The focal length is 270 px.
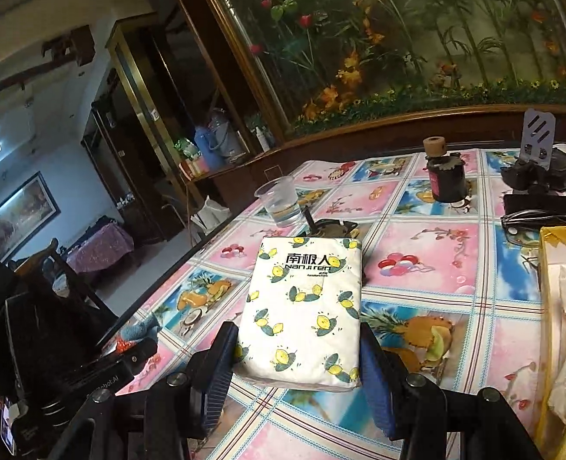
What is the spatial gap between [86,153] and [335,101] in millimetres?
4619

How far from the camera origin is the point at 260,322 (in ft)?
0.362

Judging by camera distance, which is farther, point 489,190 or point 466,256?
point 489,190

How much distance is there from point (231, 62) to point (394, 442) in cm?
195.4

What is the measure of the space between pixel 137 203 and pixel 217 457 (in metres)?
4.098

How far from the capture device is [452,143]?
52.7 cm

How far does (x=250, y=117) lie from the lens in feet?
5.523

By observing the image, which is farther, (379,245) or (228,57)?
(228,57)

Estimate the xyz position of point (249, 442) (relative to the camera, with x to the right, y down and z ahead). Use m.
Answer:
(-0.029, 0.168, 0.163)

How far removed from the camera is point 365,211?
41.5 cm

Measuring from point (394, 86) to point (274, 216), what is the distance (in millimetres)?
1094

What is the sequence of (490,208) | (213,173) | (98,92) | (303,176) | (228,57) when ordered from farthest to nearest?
1. (98,92)
2. (213,173)
3. (228,57)
4. (303,176)
5. (490,208)

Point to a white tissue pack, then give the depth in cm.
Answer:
(304, 309), 10.9 cm

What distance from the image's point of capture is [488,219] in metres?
0.266

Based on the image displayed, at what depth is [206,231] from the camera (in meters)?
2.191

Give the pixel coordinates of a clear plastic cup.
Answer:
(283, 205)

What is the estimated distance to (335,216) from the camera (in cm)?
44.3

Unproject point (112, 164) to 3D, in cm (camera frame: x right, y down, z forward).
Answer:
(-286.4, -117.1, 376.1)

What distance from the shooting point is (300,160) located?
158.1 centimetres
